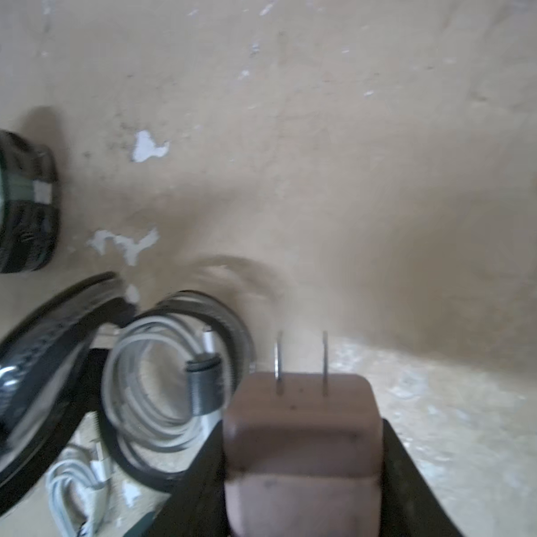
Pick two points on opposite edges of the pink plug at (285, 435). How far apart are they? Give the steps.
Physical size ≈ 3.8 cm
Edge pixels: (224, 437), (382, 434)
Size in the image = √((382 - 224)² + (437 - 434)²) = 158 px
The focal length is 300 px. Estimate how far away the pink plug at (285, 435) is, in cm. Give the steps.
Depth = focal length × physical size / size in the image = 300 × 3.8 / 158 = 7.2 cm
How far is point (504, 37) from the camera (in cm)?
14.1
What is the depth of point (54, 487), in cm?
23.3
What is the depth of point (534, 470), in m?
0.133
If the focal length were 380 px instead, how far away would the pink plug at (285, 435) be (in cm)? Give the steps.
Depth = focal length × physical size / size in the image = 380 × 3.8 / 158 = 9.1 cm
